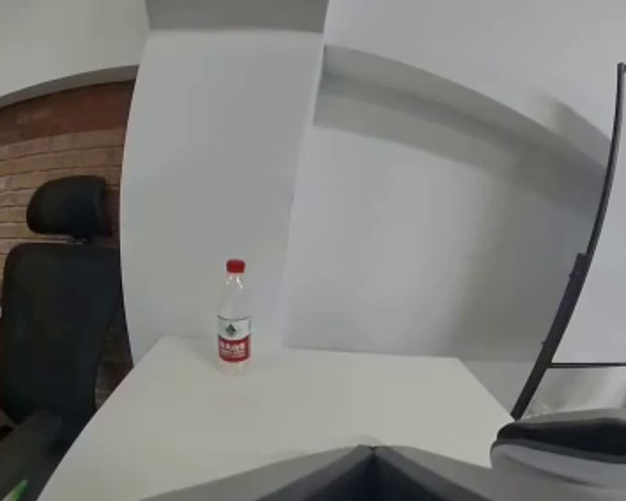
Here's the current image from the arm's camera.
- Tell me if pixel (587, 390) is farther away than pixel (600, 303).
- Yes.
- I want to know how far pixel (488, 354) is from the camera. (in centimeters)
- 85.1cm.
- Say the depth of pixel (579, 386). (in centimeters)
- 87.1cm.
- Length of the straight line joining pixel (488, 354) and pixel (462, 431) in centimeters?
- 65.7cm.
